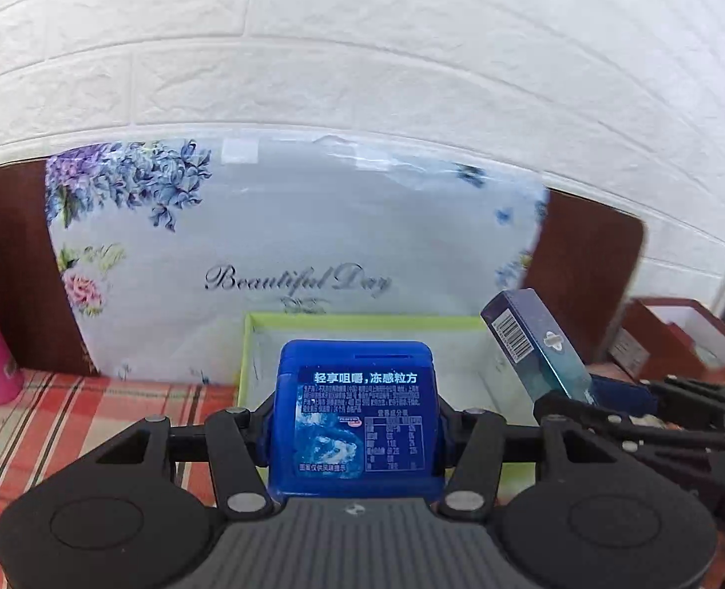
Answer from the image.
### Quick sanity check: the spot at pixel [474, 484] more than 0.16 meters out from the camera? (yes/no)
No

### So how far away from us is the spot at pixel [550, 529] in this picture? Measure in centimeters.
~4.7 centimeters

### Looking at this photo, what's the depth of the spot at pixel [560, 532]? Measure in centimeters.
~4.6 centimeters

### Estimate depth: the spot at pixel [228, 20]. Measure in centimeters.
~22.1 centimeters

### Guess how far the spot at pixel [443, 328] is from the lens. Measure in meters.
~0.383 meters

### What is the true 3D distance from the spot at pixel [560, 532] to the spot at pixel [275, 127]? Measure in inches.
~12.3 inches

